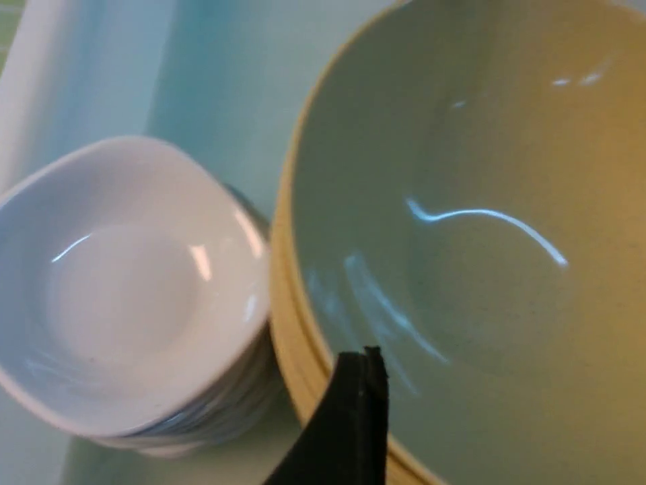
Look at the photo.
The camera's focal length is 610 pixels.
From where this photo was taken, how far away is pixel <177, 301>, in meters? 0.28m
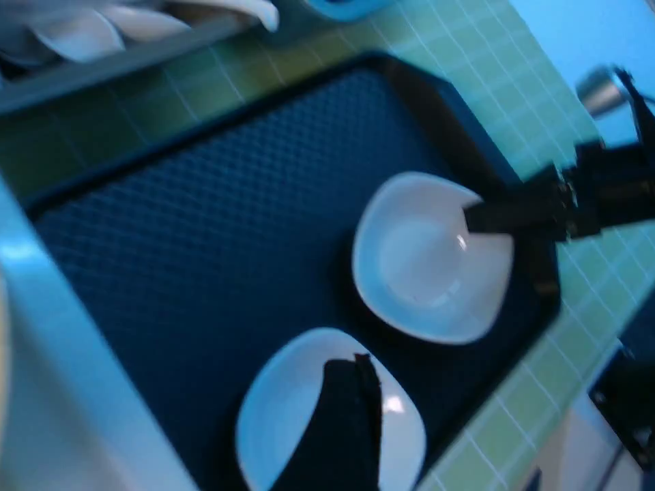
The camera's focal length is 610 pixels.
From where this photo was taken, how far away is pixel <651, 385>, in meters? 0.58m
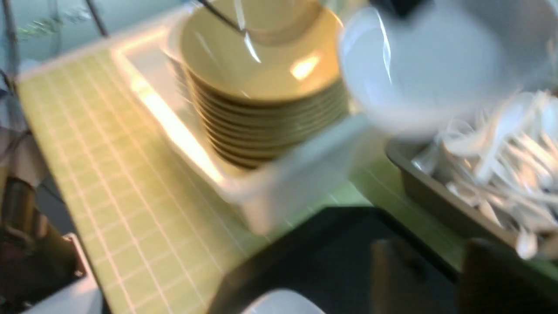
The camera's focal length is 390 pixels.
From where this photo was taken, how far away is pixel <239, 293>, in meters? 0.49m
